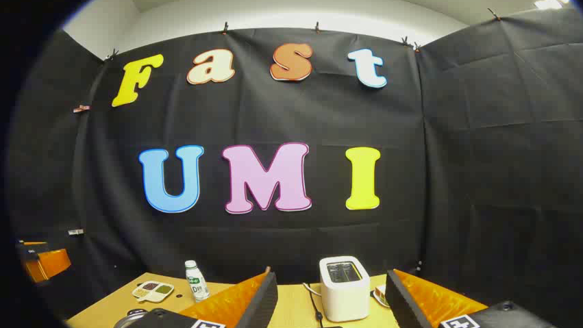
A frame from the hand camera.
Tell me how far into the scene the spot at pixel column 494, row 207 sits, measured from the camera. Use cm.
about 65 cm
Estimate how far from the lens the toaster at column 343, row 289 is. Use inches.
about 19 in
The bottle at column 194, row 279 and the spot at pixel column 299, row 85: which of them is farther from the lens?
the spot at pixel column 299, row 85
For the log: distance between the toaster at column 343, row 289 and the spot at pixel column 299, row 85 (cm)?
about 101 cm
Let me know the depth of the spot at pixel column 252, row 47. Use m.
about 1.04 m
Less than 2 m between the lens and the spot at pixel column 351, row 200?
yes
